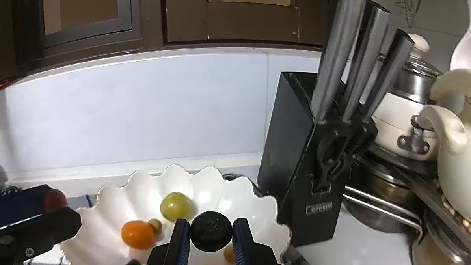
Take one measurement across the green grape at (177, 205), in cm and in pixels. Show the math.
Actual span ≈ 5.2 cm
Endpoints: (160, 209), (194, 203)
Apparent span = sqrt((194 - 160)^2 + (209 - 203)^2) = 35 px
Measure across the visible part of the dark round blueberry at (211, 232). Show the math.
Actual span ≈ 2.1 cm
Endpoints: (204, 212), (218, 250)
Apparent span = sqrt((218 - 204)^2 + (250 - 212)^2) = 40 px
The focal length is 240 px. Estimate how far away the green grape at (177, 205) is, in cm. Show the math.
Depth = focal length * actual span / apparent span = 240 * 5.2 / 35 = 35.7 cm
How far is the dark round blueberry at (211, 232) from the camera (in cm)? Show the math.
Depth = focal length * actual span / apparent span = 240 * 2.1 / 40 = 12.6 cm
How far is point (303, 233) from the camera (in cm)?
31.6
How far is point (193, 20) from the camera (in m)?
0.392
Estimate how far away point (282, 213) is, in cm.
32.3
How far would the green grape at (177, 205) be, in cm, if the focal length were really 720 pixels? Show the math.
Depth = focal length * actual span / apparent span = 720 * 5.2 / 35 = 107.0 cm
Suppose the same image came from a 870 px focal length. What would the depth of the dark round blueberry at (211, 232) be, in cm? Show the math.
Depth = focal length * actual span / apparent span = 870 * 2.1 / 40 = 45.7 cm
